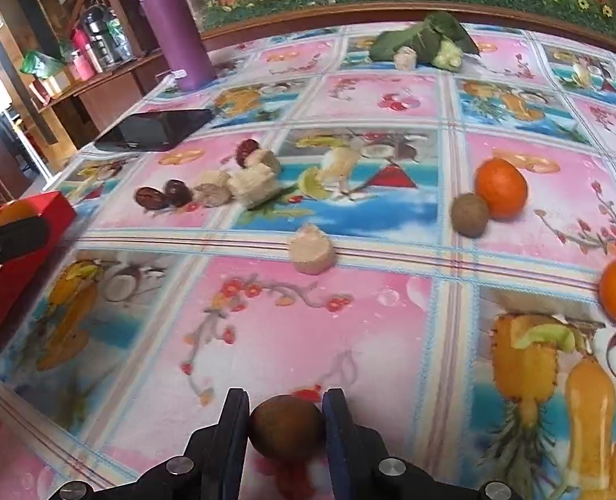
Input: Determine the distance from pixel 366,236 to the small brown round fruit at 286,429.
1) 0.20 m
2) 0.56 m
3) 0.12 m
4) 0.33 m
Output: 3)
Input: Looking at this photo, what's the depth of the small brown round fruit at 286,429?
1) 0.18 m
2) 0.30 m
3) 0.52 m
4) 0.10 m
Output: 4)
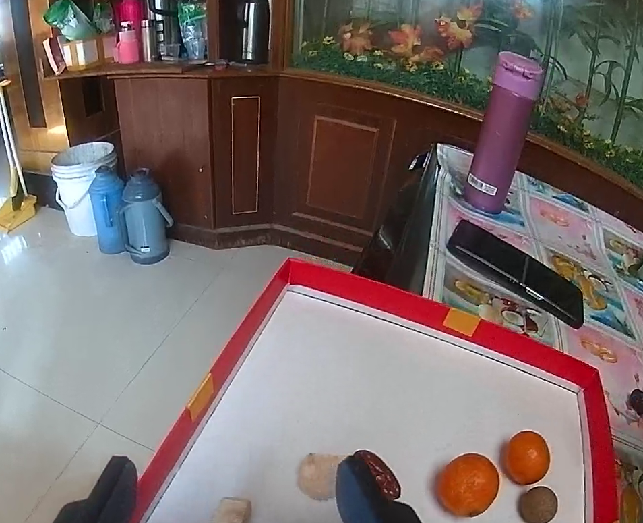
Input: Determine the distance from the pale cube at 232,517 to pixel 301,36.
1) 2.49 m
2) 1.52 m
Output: 2)
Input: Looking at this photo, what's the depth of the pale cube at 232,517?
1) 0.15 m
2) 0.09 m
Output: 1)
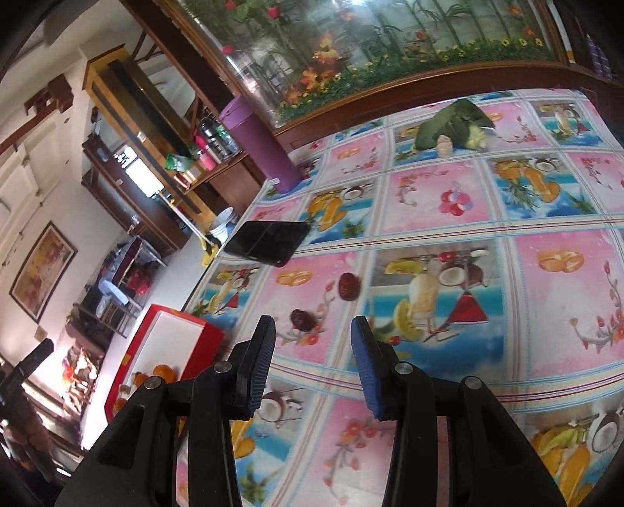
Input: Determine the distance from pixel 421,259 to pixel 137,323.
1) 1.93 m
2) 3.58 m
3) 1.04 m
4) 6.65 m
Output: 2)
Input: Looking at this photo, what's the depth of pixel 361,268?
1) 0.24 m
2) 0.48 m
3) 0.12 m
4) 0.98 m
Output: 1)
